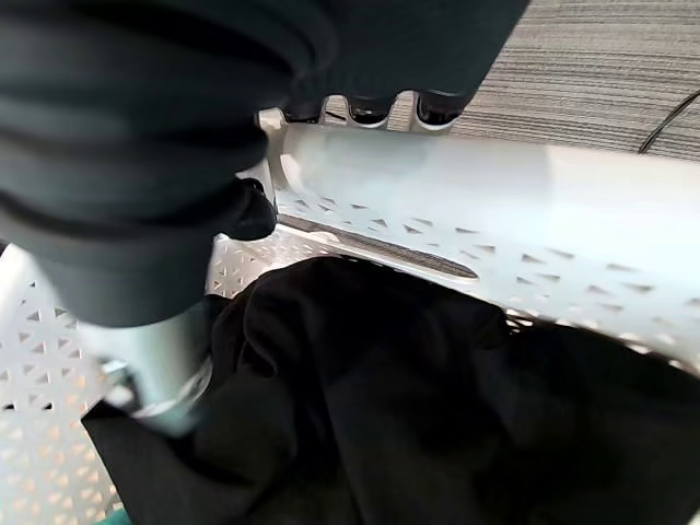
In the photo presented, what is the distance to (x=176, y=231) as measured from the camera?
0.06 metres

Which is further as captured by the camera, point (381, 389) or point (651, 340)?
point (381, 389)

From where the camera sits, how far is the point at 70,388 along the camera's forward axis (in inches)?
7.47

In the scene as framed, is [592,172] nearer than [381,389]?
Yes

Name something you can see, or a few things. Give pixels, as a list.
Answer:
- black garment (416, 405)

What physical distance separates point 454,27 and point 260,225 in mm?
63

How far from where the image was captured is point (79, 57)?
1.55 inches

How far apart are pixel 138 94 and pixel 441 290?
0.460ft

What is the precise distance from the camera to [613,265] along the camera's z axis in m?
0.08

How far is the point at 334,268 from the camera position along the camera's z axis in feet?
0.66

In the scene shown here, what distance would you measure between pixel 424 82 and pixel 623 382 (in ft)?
0.42

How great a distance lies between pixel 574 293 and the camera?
0.10m

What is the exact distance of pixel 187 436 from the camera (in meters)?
0.16

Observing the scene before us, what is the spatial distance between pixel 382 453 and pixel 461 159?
0.12 metres

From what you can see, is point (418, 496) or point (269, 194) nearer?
point (269, 194)

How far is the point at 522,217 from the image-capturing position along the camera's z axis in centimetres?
7.9

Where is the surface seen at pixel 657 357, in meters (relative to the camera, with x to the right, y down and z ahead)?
(0.111, 0.026, 0.116)

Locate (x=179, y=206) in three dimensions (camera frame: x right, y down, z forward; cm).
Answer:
(-2.7, -1.3, 6.0)
